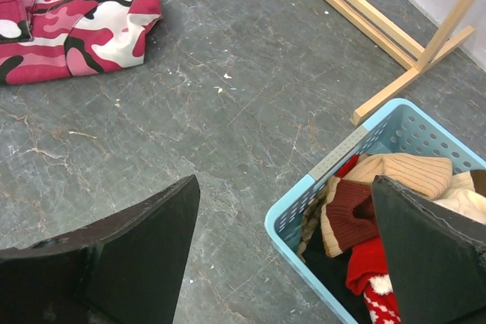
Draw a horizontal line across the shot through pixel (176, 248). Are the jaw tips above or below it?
Above
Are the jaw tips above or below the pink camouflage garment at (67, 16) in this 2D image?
Below
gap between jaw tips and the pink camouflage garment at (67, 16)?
Approximately 16.6 inches
